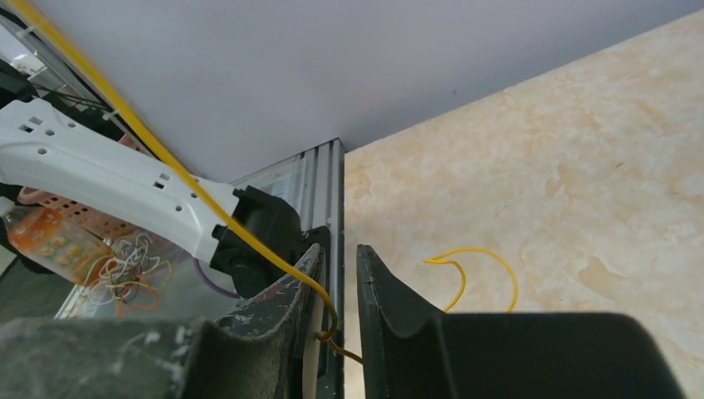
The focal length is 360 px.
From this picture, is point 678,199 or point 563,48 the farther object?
point 563,48

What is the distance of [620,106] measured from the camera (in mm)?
412

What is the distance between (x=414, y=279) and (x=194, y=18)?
1.528ft

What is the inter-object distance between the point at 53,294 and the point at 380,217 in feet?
9.989

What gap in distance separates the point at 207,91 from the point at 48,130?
0.310m

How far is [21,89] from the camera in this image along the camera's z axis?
30.0 cm

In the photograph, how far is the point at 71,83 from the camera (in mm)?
542

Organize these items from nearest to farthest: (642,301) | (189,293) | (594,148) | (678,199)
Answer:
1. (642,301)
2. (678,199)
3. (594,148)
4. (189,293)

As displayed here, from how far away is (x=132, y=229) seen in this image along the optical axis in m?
0.742

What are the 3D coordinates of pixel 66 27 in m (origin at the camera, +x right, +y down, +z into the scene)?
(-0.410, -0.249, 0.508)

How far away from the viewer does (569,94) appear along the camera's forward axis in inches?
18.25

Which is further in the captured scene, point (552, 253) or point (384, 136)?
point (384, 136)

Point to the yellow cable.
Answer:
(166, 155)

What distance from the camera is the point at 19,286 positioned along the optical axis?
292.7 centimetres

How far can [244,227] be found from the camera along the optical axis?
13.23 inches

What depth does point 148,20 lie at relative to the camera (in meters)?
0.505

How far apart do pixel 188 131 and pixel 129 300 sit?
11.77 inches

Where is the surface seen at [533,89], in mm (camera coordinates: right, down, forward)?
(256, -159, 503)
